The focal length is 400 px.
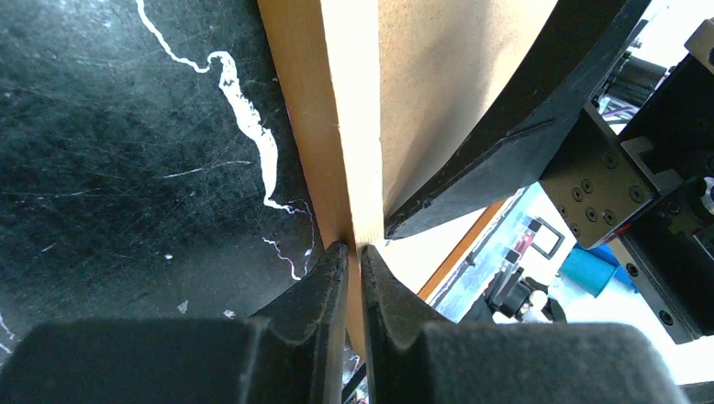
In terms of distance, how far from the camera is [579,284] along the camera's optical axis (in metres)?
2.375

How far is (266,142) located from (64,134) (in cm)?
4.7

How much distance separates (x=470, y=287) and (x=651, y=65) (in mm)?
421

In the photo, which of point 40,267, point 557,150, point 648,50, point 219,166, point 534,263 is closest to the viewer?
point 40,267

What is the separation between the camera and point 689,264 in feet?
0.475

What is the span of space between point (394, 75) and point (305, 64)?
0.155 ft

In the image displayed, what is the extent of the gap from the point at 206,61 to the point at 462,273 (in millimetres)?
470

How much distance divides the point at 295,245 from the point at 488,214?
241 mm

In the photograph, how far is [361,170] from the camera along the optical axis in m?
0.112

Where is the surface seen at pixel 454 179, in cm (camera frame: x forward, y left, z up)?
(15.2, -3.7, 0.9)

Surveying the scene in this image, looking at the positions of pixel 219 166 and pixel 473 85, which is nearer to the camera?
pixel 219 166

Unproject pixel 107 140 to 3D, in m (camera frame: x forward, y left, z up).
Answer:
(0.073, 0.046, 0.011)

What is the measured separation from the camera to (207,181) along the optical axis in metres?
0.097

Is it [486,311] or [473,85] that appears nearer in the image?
[473,85]

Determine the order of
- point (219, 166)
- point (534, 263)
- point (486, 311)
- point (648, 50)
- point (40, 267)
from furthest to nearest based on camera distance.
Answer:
point (534, 263), point (486, 311), point (648, 50), point (219, 166), point (40, 267)

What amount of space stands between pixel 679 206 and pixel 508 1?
0.101m

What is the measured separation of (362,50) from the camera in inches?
3.37

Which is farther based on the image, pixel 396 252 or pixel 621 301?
pixel 621 301

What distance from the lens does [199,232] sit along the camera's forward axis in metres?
0.104

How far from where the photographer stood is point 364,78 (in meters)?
0.092

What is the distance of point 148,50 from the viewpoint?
0.229 ft

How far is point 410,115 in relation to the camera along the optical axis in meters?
0.149

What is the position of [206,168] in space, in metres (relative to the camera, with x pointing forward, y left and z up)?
(0.095, 0.036, 0.008)
